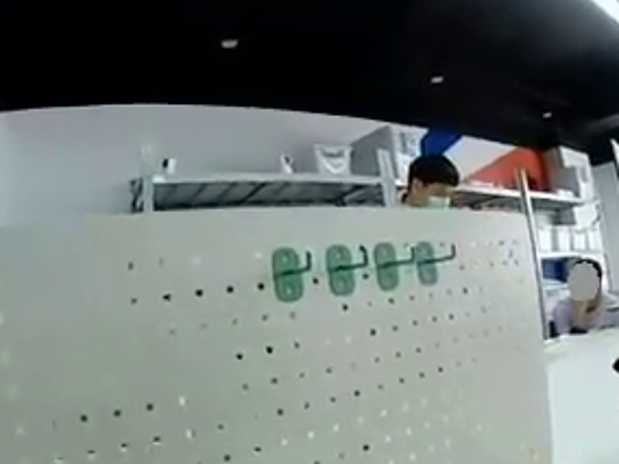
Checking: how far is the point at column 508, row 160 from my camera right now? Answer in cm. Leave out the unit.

464.8

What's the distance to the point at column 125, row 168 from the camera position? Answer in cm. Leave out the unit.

277.0

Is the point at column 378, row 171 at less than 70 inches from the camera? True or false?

false

